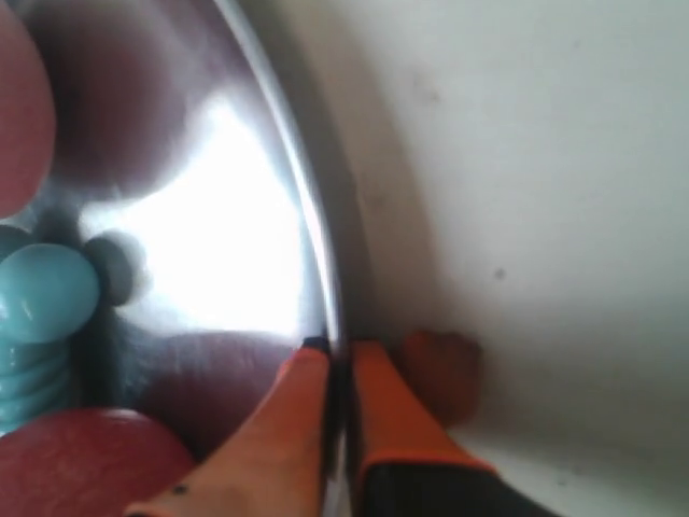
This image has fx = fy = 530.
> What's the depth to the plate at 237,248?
0.128 metres.
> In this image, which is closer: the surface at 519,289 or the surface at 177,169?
The surface at 519,289.
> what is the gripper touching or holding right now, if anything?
its orange and black fingers appear to be gripping the rim of a shiny metal dish.
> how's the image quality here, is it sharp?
it's fairly blurry, with a bright washed-out glare on the shiny metal surface.
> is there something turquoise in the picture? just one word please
yes
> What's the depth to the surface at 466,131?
0.100 metres.
